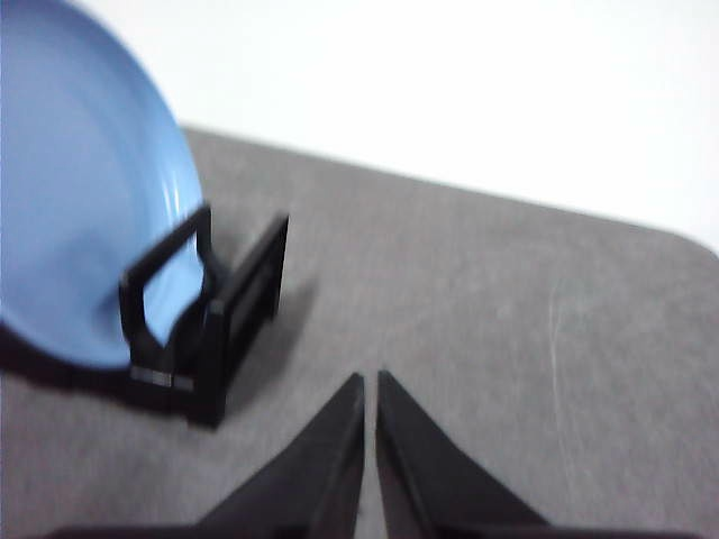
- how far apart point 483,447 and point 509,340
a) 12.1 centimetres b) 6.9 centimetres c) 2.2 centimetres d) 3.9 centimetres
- a
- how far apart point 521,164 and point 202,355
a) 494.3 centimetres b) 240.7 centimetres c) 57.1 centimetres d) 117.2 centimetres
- c
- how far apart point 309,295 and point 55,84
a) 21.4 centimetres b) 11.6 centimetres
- a
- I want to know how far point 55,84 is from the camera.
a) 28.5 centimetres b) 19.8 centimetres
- a
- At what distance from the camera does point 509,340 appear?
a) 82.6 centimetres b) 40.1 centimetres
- b
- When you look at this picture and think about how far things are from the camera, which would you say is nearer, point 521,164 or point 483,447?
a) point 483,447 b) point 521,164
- a
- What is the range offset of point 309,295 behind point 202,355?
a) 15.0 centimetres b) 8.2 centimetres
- a
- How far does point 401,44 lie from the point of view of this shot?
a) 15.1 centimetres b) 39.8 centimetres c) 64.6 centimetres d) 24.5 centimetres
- c
